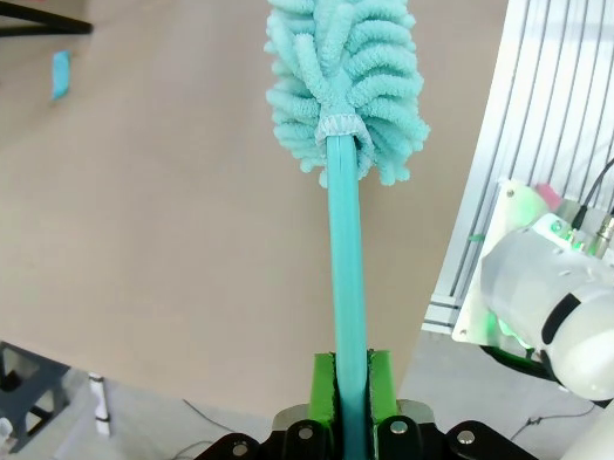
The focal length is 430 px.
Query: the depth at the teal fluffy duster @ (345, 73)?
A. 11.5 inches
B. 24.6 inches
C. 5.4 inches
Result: C.
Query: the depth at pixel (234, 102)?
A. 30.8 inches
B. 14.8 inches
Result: B.
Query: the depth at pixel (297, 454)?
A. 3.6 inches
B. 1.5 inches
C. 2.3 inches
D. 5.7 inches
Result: A.
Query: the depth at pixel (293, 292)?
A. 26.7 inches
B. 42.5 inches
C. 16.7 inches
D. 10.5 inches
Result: C.
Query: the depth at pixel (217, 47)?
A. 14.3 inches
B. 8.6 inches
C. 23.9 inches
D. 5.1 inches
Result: A.
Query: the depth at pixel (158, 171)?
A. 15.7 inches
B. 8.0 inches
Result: A.
